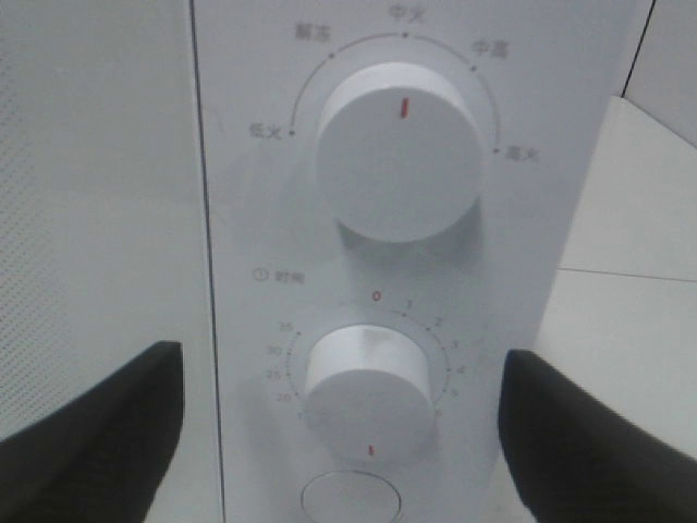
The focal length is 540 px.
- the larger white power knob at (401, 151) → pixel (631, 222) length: 0.485 m.
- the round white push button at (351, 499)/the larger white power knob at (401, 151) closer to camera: The larger white power knob.
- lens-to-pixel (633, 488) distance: 0.075 m.
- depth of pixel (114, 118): 0.130 m.
